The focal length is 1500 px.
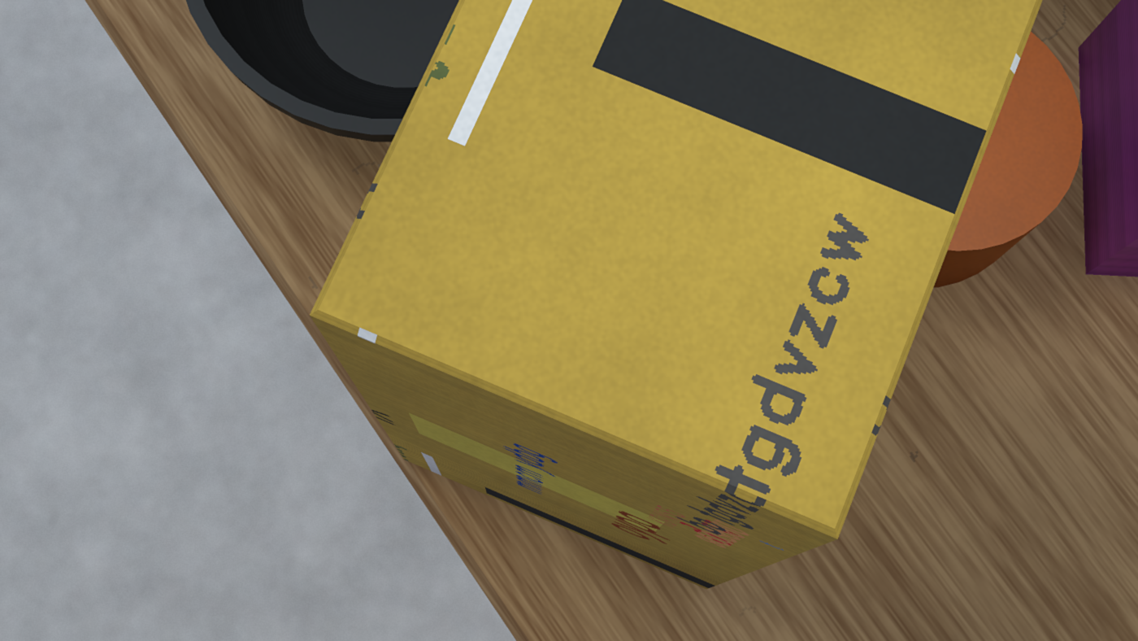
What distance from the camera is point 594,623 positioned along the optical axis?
28.1 centimetres

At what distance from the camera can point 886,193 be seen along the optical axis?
169mm

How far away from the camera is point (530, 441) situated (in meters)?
0.188

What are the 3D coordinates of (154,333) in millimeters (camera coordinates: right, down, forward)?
(-298, 10, 1077)

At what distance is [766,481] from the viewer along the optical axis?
162 millimetres

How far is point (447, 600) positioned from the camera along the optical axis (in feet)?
3.415

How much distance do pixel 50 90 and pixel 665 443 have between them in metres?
1.048

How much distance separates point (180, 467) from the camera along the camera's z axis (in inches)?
41.60

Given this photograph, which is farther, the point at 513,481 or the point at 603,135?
the point at 513,481

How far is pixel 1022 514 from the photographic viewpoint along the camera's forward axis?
0.288 meters

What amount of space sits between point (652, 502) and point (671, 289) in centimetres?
4.0

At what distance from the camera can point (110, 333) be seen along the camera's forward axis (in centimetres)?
107.6

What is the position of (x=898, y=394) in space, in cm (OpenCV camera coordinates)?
(6.4, 1.4, 29.2)

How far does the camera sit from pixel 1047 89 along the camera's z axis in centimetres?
27.6

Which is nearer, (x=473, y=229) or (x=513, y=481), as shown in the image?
(x=473, y=229)

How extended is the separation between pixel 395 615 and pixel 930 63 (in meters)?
0.911

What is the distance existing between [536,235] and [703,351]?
22 millimetres

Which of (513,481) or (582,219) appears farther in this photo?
(513,481)

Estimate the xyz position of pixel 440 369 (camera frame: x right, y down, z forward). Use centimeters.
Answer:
(-1.4, 0.5, 16.4)
